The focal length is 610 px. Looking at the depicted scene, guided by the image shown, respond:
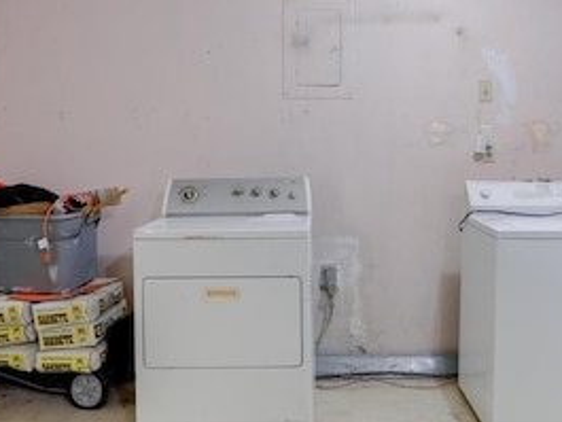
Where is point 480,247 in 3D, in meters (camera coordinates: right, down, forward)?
(0.90, 0.15, 2.69)

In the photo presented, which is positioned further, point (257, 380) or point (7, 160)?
point (7, 160)

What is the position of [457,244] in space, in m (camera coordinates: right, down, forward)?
(0.96, 0.17, 3.26)

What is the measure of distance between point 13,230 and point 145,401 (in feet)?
3.21

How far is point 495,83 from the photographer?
10.3ft

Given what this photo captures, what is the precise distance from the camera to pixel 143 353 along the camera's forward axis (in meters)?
2.65

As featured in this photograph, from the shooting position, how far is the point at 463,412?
2882 millimetres

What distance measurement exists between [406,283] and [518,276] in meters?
0.91

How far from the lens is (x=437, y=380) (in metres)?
3.27

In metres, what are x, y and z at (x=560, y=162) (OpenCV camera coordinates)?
(1.53, -0.27, 3.19)

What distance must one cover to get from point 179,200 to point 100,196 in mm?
405

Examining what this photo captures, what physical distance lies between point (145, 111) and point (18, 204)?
762mm

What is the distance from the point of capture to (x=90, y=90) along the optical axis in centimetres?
331

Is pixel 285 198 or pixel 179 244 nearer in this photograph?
pixel 179 244

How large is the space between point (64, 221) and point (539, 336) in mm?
2108

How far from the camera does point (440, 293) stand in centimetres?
330

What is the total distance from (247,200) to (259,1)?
1068 millimetres

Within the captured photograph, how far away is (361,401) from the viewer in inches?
120

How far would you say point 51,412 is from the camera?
3.04 metres

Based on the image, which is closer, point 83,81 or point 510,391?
point 510,391

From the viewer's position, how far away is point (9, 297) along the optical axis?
2.98 m
